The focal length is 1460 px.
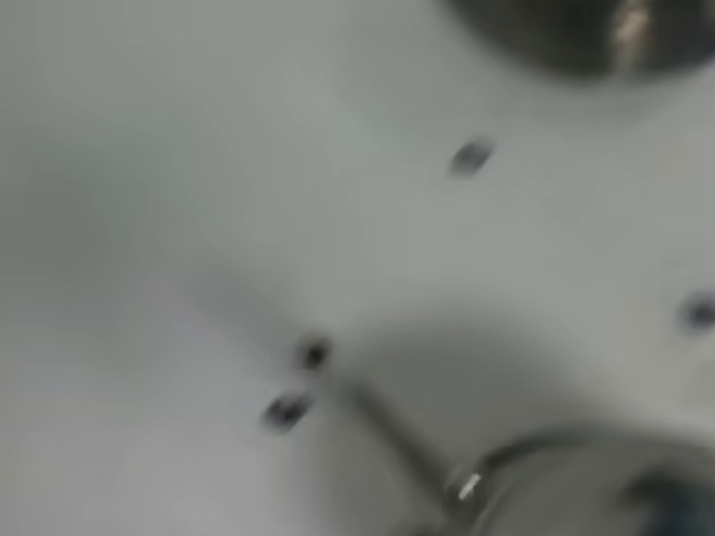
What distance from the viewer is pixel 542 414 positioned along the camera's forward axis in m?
0.368

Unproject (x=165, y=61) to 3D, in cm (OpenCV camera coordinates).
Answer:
(-5.2, -5.6, 39.1)

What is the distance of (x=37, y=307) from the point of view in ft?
1.237

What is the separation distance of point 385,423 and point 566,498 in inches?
4.01

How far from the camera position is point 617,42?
0.375 meters

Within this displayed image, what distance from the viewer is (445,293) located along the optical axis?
0.376 meters

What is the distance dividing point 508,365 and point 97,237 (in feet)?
0.362

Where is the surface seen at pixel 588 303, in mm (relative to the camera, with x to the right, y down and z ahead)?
(58, 9, 375)

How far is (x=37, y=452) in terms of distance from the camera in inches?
14.54

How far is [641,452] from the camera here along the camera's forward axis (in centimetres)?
27.6

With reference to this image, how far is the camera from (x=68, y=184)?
1.260ft

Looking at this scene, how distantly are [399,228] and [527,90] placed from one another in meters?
0.050

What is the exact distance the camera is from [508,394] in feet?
1.213

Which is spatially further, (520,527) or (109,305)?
(109,305)

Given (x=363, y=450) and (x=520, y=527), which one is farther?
(x=363, y=450)

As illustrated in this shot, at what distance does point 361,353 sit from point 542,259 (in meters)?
0.052

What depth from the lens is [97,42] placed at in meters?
0.392

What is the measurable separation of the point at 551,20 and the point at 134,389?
0.143 m

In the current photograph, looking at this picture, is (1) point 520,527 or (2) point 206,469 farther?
(2) point 206,469

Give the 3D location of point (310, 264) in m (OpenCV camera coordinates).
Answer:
(-0.012, -0.001, 0.378)

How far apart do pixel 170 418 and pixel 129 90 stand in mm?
89
